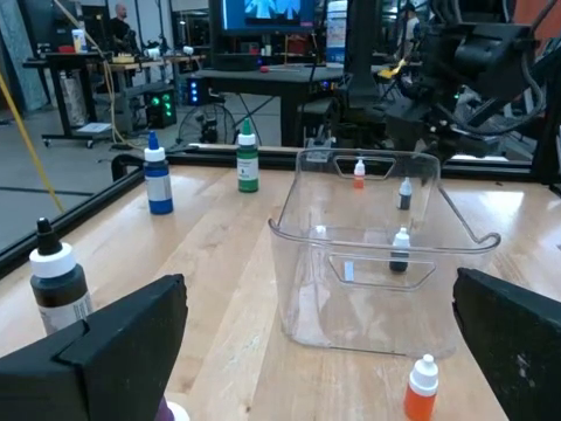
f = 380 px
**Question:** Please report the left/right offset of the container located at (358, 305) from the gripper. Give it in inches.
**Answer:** Maybe 1.7 inches to the right.

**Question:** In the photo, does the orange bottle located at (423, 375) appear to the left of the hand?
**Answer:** no

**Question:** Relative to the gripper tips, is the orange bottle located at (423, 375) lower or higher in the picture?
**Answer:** The orange bottle located at (423, 375) is lower in the picture.

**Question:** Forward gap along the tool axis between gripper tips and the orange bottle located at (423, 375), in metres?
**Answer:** About 0.089 metres.

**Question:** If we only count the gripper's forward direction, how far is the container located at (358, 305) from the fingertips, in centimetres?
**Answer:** Around 14.0 centimetres to go.

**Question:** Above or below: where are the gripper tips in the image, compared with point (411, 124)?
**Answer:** The gripper tips appear below point (411, 124) in the image.

